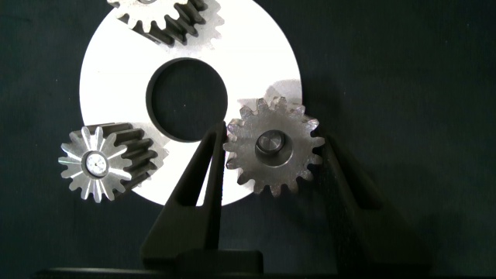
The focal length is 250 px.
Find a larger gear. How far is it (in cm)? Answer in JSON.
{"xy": [271, 144], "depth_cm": 12.1}
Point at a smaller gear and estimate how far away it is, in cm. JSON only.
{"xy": [107, 163], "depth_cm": 12.9}
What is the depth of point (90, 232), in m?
0.176
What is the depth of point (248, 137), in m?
0.102
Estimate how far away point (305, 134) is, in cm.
10.3
